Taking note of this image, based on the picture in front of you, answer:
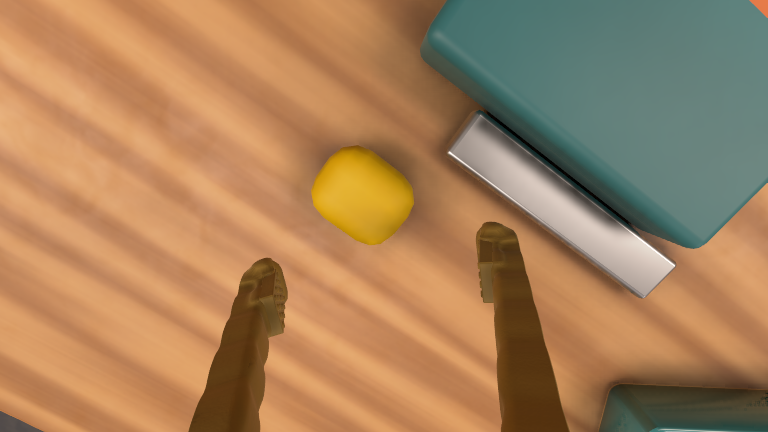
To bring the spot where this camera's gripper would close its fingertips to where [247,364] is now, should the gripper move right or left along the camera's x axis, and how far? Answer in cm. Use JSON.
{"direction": "left", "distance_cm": 3.7}

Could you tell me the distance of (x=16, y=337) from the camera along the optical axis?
264 mm

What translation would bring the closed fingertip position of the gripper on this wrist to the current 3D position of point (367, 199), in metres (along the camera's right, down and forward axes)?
(-0.007, -0.033, 0.017)

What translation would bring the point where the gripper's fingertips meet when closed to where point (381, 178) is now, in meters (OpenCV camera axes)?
(0.001, -0.045, 0.018)

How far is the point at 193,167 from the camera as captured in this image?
22.9 cm

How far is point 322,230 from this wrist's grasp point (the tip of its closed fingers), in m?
0.08

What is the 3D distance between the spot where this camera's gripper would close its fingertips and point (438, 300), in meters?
0.10

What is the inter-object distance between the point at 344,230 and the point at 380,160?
1.85 inches

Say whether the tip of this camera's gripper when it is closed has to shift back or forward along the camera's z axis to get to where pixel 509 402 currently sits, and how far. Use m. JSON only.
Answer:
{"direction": "back", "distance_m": 0.102}

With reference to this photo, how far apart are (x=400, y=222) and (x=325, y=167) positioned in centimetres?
5.4

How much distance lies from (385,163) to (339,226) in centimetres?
4.7

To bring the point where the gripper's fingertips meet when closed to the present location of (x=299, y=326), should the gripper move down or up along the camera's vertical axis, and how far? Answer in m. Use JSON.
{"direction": "down", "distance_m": 0.062}

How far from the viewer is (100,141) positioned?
0.23 m

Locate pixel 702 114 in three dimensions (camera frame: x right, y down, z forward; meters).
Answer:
(0.163, -0.052, 0.172)

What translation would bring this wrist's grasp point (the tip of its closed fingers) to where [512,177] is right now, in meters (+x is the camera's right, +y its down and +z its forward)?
(0.085, -0.048, 0.044)

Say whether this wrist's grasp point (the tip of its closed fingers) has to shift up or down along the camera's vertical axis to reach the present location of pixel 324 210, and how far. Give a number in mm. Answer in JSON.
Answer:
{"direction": "up", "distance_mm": 27}

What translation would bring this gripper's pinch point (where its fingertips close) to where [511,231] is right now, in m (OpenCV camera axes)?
(0.060, -0.016, -0.019)

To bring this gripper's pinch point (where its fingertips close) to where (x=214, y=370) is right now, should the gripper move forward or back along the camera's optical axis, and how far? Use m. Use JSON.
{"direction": "back", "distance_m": 0.077}

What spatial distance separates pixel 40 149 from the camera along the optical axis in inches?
8.92

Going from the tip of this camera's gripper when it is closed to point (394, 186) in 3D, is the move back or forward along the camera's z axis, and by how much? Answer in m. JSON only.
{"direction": "forward", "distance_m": 0.020}
